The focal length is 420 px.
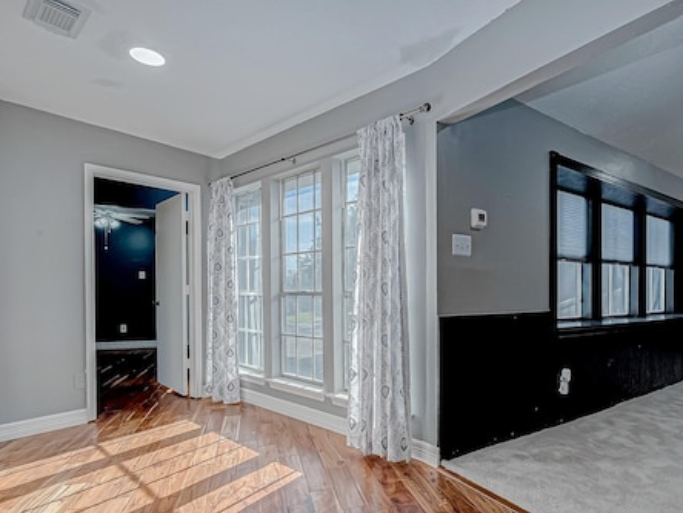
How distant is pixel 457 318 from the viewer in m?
2.61

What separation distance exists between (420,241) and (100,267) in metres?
6.72

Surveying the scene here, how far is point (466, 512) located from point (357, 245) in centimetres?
171

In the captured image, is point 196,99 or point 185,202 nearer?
point 196,99

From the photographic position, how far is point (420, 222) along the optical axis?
2.70 meters

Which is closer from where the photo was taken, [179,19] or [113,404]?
[179,19]

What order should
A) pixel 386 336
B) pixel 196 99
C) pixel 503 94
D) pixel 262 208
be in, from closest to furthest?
1. pixel 503 94
2. pixel 386 336
3. pixel 196 99
4. pixel 262 208

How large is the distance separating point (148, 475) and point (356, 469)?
124 cm

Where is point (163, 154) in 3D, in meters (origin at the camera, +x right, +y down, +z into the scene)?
(-1.73, -1.00, 4.31)

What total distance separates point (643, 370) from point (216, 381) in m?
4.30

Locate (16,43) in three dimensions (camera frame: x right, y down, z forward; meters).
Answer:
(-1.89, -1.25, 2.63)

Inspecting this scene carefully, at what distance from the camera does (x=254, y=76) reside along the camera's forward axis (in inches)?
115

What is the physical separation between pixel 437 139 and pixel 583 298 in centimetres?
262

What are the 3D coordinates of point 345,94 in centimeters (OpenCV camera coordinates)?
(5, -120, 313)

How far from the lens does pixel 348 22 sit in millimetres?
2271

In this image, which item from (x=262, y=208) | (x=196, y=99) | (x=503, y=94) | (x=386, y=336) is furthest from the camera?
(x=262, y=208)

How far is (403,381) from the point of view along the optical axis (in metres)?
2.62

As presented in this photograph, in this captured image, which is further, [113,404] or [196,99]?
[113,404]

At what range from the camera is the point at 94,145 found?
3.87 metres

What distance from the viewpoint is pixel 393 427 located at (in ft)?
8.61

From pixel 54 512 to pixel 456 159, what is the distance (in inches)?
116

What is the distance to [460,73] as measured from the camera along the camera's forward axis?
240 centimetres

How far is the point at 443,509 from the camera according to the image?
2.07m
